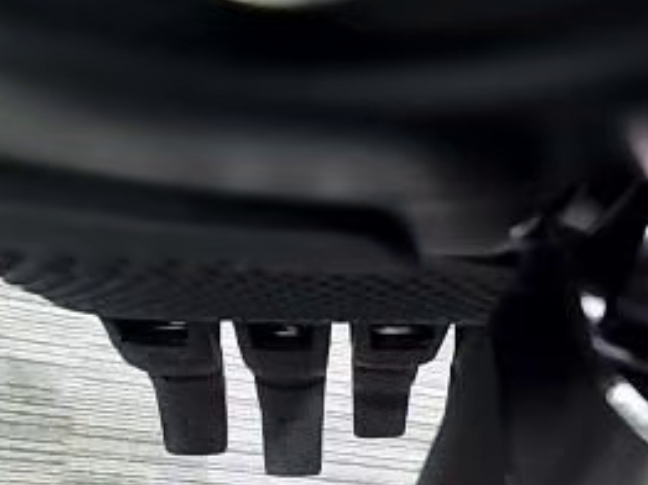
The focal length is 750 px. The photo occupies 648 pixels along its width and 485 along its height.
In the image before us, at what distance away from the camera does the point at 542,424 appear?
72mm

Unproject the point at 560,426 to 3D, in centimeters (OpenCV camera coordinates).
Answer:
(2.3, 1.8, 7.1)

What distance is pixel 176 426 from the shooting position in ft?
0.55

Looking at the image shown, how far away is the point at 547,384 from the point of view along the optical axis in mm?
73

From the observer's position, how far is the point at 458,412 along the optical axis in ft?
0.28

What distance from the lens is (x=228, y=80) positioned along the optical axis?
0.06m

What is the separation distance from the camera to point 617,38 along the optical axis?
0.171 ft

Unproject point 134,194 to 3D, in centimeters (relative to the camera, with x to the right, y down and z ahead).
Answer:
(-1.5, -0.4, 6.7)

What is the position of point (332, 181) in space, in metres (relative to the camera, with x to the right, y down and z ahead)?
(0.001, -0.005, 0.064)

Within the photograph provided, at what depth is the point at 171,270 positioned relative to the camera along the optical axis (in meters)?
0.08

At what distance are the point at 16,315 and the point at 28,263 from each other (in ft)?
1.72

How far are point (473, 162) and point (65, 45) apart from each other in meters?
0.03

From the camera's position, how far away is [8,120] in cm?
6.1

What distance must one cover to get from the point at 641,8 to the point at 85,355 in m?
0.56

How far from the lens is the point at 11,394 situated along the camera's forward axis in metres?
0.55
